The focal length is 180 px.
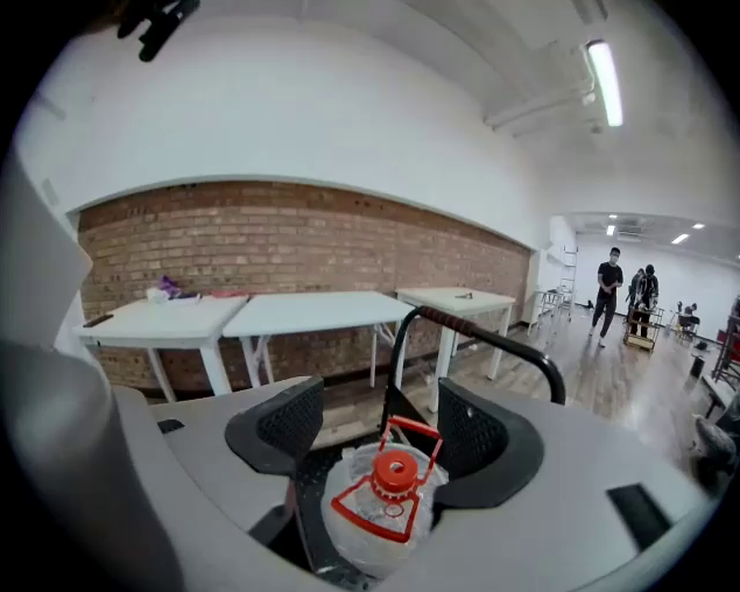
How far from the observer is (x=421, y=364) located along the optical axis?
1621 mm

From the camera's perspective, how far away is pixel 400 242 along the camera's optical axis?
133.8cm

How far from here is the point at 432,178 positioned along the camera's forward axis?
1.185m

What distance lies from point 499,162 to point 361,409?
9.486 ft

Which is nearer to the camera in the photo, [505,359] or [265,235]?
[265,235]

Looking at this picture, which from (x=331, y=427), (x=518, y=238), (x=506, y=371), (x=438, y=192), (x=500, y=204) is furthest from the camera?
(x=518, y=238)

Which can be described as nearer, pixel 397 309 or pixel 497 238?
pixel 397 309

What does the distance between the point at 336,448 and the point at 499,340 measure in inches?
31.62

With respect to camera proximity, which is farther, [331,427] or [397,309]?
[331,427]

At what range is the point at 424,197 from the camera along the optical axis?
1190mm

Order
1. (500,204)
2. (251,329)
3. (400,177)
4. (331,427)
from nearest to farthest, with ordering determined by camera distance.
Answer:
(251,329)
(331,427)
(400,177)
(500,204)

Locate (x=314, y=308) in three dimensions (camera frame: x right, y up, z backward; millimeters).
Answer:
(-258, -56, -793)

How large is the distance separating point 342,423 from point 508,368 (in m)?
1.677

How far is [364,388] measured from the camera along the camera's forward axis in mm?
1305

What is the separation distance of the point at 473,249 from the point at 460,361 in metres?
1.213

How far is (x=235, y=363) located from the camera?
3.268 ft

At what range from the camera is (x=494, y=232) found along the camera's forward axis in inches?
67.67

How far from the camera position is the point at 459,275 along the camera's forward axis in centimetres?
168.0

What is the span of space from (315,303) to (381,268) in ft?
2.029

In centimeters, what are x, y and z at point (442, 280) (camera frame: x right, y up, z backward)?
(68.5, 15.0, -159.0)

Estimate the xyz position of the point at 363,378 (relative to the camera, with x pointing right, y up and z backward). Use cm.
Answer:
(-6.2, -69.8, -141.6)

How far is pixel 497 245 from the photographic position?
189.7cm

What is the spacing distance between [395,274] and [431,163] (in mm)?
948
